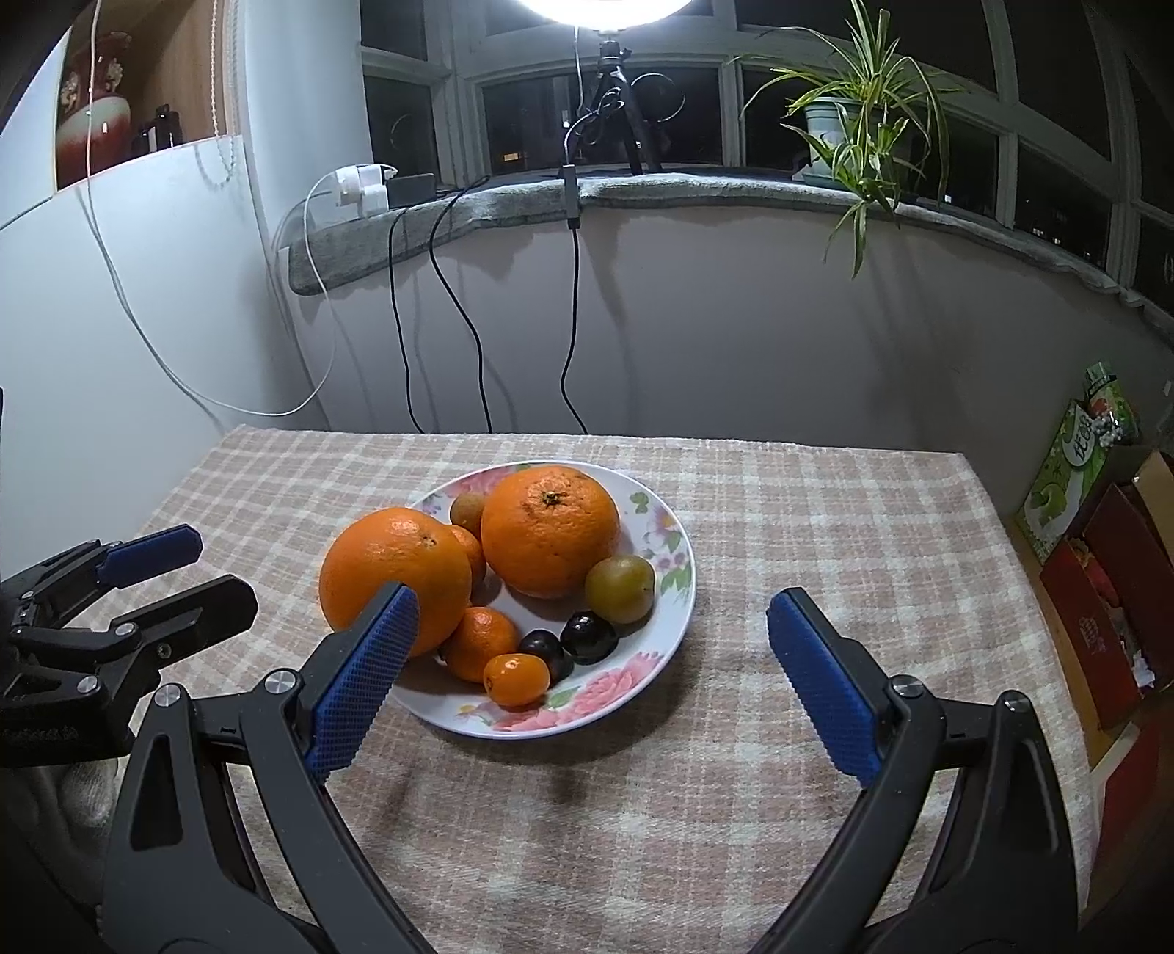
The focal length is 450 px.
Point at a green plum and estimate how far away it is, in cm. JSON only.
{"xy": [621, 588], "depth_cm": 19.8}
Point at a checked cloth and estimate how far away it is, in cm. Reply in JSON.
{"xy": [808, 529], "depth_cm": 26.5}
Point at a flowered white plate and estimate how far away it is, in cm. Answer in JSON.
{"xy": [672, 588], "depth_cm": 21.0}
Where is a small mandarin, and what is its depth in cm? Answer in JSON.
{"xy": [481, 643], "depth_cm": 18.3}
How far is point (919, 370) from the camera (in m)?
0.435
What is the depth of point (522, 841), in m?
0.136
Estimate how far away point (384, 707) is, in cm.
18.9
